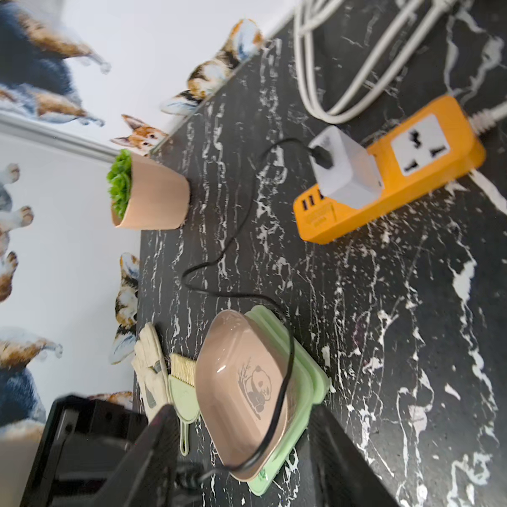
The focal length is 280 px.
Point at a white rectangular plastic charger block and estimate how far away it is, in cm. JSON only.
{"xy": [350, 182], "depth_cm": 21.2}
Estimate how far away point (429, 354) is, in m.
0.23
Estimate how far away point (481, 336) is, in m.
0.21
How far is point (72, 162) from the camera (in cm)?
76.9
